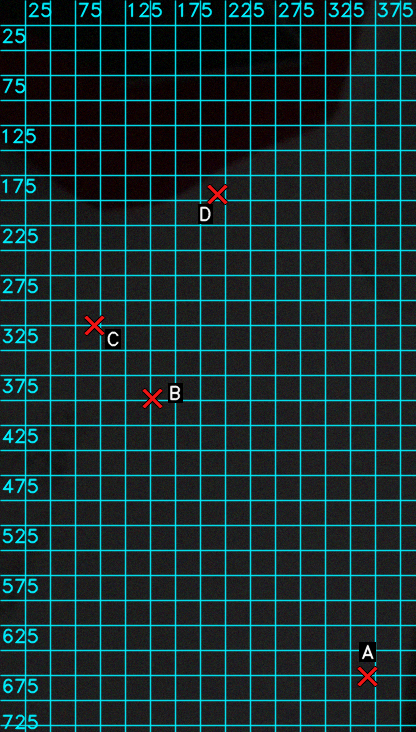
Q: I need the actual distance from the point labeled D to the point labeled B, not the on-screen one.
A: about 70 mm
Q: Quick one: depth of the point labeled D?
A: about 259 mm
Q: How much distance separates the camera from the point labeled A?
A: about 370 mm
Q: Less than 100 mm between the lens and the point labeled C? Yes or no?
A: no
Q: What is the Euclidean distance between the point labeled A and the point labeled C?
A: about 238 mm
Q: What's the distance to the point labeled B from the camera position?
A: about 231 mm
